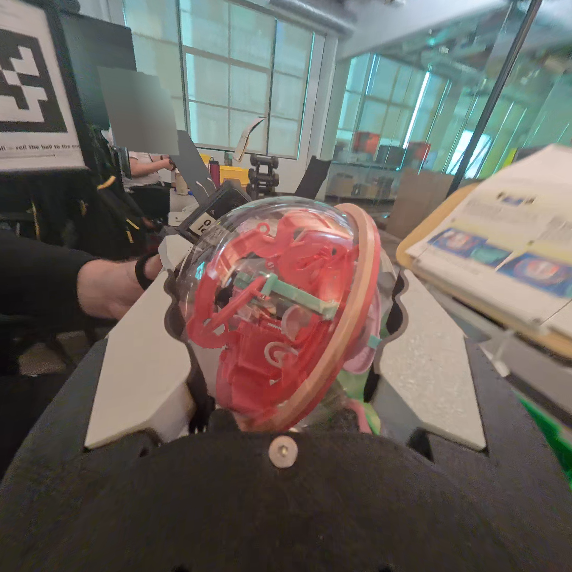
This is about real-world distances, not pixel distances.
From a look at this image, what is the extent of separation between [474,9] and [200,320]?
161.07 inches

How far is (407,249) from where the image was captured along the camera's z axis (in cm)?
49.4

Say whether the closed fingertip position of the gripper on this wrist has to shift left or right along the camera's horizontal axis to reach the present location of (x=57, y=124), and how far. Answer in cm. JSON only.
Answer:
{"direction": "left", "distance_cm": 48.9}

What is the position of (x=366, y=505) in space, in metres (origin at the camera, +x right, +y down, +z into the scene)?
(0.014, 0.039, 0.042)

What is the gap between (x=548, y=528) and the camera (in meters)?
0.043

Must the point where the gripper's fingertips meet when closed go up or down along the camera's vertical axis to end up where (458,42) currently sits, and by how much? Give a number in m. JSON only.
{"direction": "up", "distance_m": 3.775}

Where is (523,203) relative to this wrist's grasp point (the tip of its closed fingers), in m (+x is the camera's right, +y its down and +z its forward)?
(0.420, -0.131, 0.272)

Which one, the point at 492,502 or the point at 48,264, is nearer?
the point at 492,502

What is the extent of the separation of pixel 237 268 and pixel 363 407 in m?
0.136

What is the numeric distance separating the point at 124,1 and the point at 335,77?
3.371 m

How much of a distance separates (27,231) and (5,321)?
40.02 inches

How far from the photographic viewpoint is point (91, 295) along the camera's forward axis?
327 millimetres

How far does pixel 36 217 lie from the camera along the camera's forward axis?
725mm

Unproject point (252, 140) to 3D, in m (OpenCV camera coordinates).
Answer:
(-0.665, -2.919, 4.804)

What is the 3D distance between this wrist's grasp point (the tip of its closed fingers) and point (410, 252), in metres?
0.423

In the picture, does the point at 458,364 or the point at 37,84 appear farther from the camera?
the point at 37,84

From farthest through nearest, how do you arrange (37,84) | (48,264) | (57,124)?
(57,124) > (37,84) > (48,264)

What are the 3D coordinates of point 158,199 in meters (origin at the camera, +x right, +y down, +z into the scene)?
(-1.069, -0.726, 2.014)

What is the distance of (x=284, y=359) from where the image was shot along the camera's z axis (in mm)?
111

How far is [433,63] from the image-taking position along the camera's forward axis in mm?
4389

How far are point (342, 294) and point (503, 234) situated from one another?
47.6cm

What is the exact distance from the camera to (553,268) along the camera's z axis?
1.159ft

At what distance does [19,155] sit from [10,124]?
0.053m

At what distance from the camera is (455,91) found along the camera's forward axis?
4.473m

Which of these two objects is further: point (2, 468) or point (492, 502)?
point (2, 468)

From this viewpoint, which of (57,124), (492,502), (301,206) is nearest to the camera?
(492,502)

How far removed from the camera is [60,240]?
830mm
